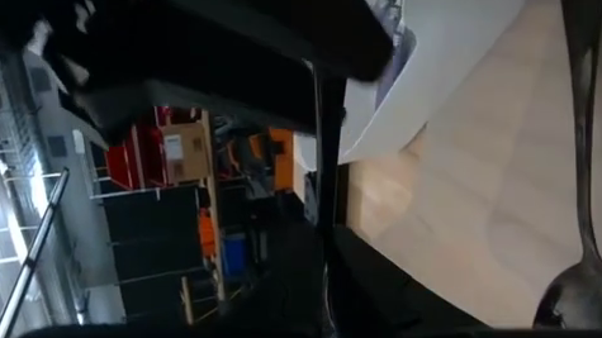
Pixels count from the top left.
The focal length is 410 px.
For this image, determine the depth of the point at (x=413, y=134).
Roughly 0.31 m.
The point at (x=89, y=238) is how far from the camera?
Roughly 3.88 m.
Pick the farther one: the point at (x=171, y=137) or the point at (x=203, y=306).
The point at (x=203, y=306).
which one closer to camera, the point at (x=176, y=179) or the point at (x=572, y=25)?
The point at (x=572, y=25).
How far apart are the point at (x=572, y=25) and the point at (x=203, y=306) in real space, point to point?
Roughly 3.73 m.
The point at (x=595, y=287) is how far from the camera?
Roughly 0.18 m.
